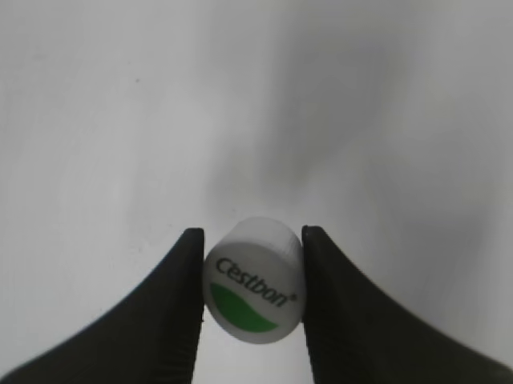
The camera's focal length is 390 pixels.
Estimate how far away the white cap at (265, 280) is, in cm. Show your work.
Real span ≈ 2.7 cm
Endpoints: (203, 280), (304, 280)
Span in pixels = 304 - 203 = 101 px
Distance from the camera = focal length · real span / span in pixels = 390 · 2.7 / 101 = 10.4 cm
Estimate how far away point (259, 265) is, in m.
0.098
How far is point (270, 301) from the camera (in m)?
0.099
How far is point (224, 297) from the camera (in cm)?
10.3
